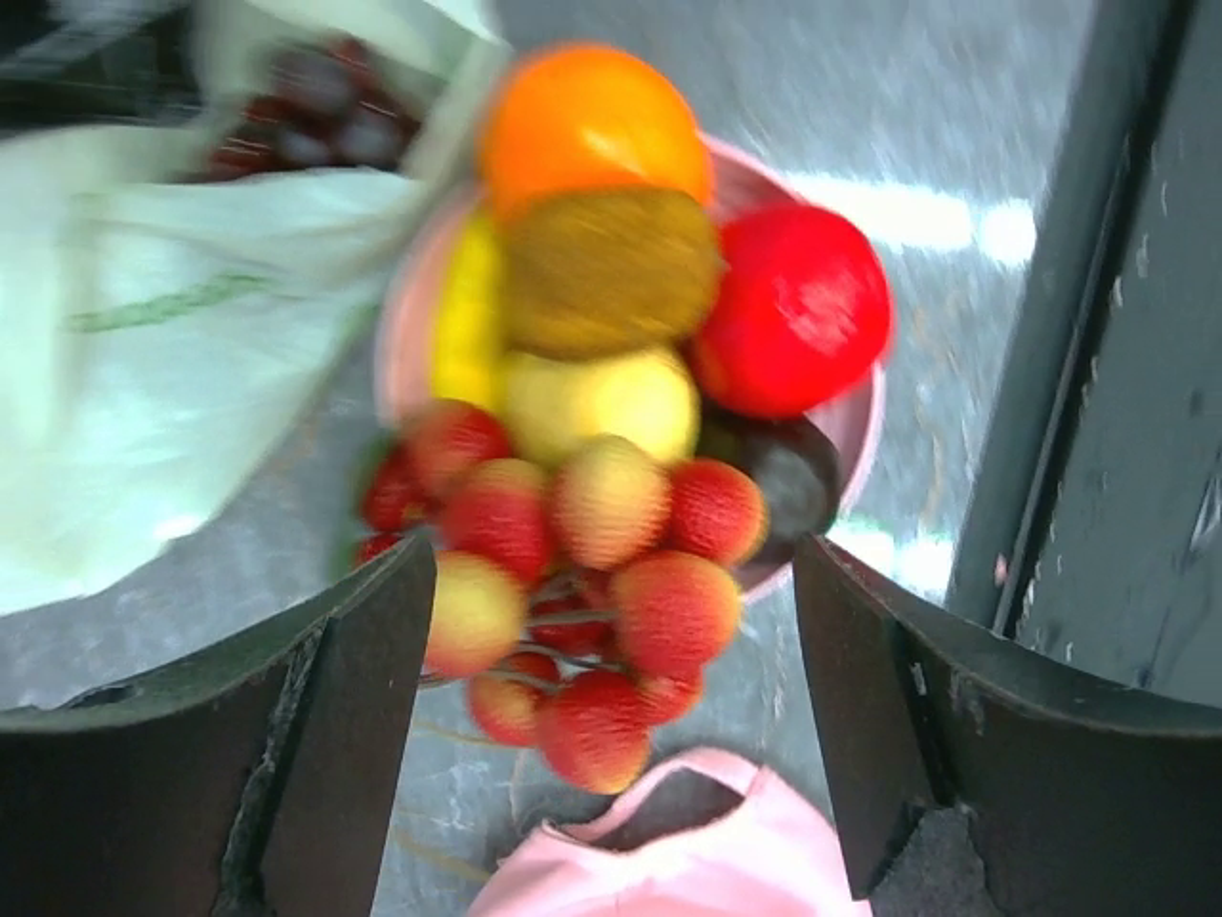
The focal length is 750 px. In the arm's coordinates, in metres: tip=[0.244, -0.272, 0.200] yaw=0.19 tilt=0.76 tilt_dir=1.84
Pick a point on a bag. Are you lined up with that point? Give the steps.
Bag: at (770, 860)
Going straight down, the gripper lands at: (635, 496)
Error right in the picture ≈ 0.052 m
Error up in the picture ≈ -0.178 m
Picture right, in the arm's axes = (cos(yaw), sin(yaw)) = (cos(0.19), sin(0.19)) = (0.982, 0.189)
Picture up, in the arm's axes = (-sin(yaw), cos(yaw)) = (-0.189, 0.982)
Move = error right × picture right + error up × picture up = 0.052 × (0.982, 0.189) + (-0.178) × (-0.189, 0.982) = (0.085, -0.165) m
Goal = tip + move = (0.244, -0.272) + (0.085, -0.165) = (0.329, -0.437) m
Distance to move = √(0.085² + (-0.165)²) = 0.186 m
Lined up (within 0.02 m)? 0.186 ≥ 0.02, so no
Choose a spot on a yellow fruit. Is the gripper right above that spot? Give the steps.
Yellow fruit: at (638, 396)
Going straight down, the gripper lands at: (635, 496)
Error right in the picture ≈ -0.002 m
Error up in the picture ≈ 0.028 m
Picture right, in the arm's axes = (cos(yaw), sin(yaw)) = (cos(0.19), sin(0.19)) = (0.982, 0.189)
Picture up, in the arm's axes = (-sin(yaw), cos(yaw)) = (-0.189, 0.982)
Move = error right × picture right + error up × picture up = -0.002 × (0.982, 0.189) + 0.028 × (-0.189, 0.982) = (-0.007, 0.027) m
Goal = tip + move = (0.244, -0.272) + (-0.007, 0.027) = (0.237, -0.245) m
Distance to move = √((-0.007)² + 0.027²) = 0.028 m
Lined up (within 0.02 m)? 0.028 ≥ 0.02, so no
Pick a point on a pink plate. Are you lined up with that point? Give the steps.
Pink plate: at (850, 421)
Going straight down, the gripper lands at: (635, 496)
Error right in the picture ≈ 0.082 m
Error up in the picture ≈ 0.015 m
Picture right, in the arm's axes = (cos(yaw), sin(yaw)) = (cos(0.19), sin(0.19)) = (0.982, 0.189)
Picture up, in the arm's axes = (-sin(yaw), cos(yaw)) = (-0.189, 0.982)
Move = error right × picture right + error up × picture up = 0.082 × (0.982, 0.189) + 0.015 × (-0.189, 0.982) = (0.078, 0.030) m
Goal = tip + move = (0.244, -0.272) + (0.078, 0.030) = (0.322, -0.242) m
Distance to move = √(0.078² + 0.030²) = 0.084 m
Lined up (within 0.02 m)? 0.084 ≥ 0.02, so no
